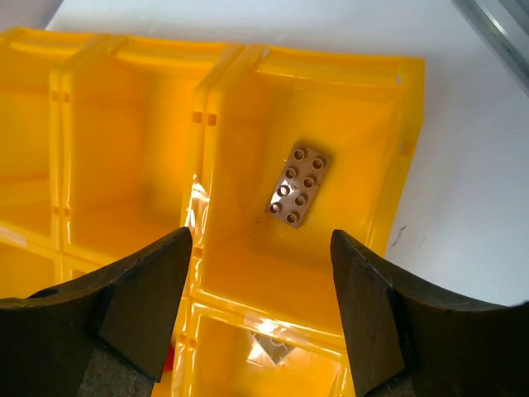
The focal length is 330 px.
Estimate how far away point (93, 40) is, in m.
0.259
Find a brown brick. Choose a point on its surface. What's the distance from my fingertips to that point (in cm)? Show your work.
Where the fingertips would meet: pixel (259, 237), depth ≈ 14.9 cm
Brown brick: pixel (297, 185), depth ≈ 25.6 cm
Ahead = object depth - fingertip depth = 25.6 - 14.9 = 10.7 cm
Right of the fingertips ≈ 2.6 cm
Down from the fingertips ≈ -2.7 cm
Distance = sqrt(ahead^2 + right^2 + down^2) = sqrt(10.7^2 + 2.6^2 + (-2.7)^2) = 11.3 cm
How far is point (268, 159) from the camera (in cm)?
26.7
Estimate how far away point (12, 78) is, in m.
0.295
